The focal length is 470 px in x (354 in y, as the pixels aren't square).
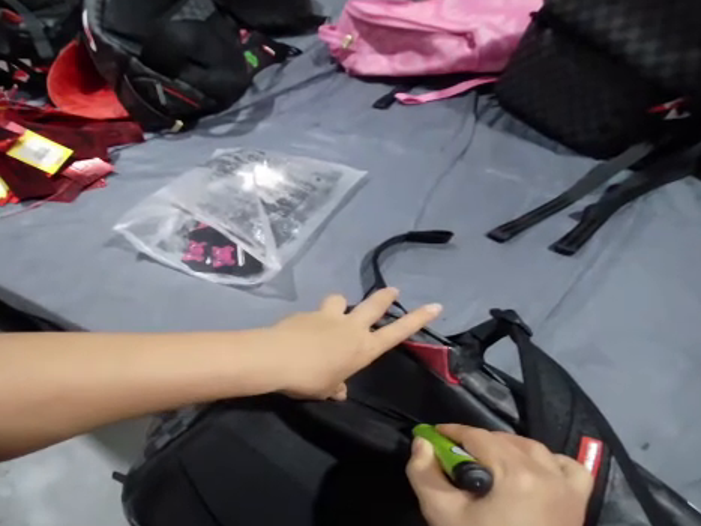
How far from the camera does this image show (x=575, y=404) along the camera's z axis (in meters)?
0.35

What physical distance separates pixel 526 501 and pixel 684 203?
724mm

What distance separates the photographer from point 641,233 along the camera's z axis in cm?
72.9

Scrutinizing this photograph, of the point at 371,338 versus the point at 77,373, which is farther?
the point at 371,338

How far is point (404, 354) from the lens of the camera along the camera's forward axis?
369mm

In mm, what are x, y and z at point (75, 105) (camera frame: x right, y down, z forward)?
(-546, -413, 905)

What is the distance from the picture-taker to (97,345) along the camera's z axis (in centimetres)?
20.5

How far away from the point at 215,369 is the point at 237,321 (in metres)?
0.29

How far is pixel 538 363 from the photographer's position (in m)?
0.37

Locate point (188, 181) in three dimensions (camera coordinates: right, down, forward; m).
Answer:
(-0.211, -0.137, 0.599)

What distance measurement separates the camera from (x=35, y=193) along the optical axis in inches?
27.64

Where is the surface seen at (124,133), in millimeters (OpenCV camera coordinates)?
(-425, -319, 860)

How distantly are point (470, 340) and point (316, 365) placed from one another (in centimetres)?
17.7

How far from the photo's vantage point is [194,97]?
84.8 cm

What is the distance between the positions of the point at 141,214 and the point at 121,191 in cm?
21.2

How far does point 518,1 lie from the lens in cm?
109.8

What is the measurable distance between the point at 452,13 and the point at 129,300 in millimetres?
1024

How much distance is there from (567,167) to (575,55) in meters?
0.20

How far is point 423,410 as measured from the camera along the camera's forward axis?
0.37 meters
